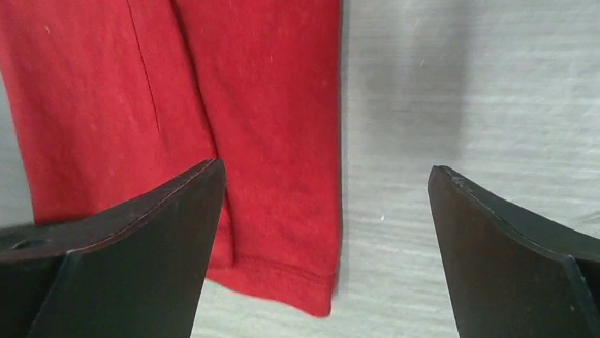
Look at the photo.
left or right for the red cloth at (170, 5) Going by the photo, left.
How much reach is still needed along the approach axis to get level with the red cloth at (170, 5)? The red cloth at (170, 5) is 103 millimetres ahead.
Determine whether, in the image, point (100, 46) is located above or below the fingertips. Point (100, 46) appears above the fingertips in the image.
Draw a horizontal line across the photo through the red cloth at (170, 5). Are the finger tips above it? No.
